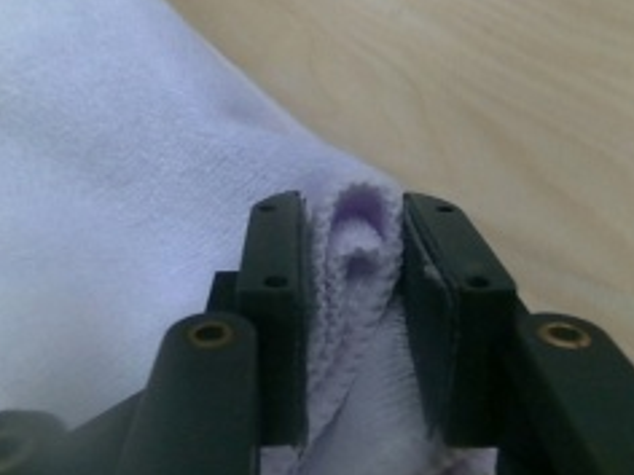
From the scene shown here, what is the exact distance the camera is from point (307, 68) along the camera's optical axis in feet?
0.582

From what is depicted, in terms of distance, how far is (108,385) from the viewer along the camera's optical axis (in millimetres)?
121

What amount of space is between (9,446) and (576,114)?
0.159 metres

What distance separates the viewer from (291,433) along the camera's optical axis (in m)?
0.080

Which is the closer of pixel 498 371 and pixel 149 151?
pixel 498 371

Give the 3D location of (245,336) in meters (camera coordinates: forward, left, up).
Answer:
(0.070, 0.008, -0.012)

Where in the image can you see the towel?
[355,240]

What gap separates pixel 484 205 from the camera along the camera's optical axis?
152 mm

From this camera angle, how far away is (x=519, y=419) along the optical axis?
0.072m

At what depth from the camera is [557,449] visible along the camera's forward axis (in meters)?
0.059

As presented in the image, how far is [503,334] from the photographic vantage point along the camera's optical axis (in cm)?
7.6

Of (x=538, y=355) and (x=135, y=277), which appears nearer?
(x=538, y=355)

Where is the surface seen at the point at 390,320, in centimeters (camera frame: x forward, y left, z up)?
(9.6, -1.2, -1.3)

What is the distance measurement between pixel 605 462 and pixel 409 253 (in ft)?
0.150

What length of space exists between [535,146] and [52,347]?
5.19 inches

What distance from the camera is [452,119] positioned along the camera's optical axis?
0.166 meters

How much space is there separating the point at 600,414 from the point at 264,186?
0.086 meters
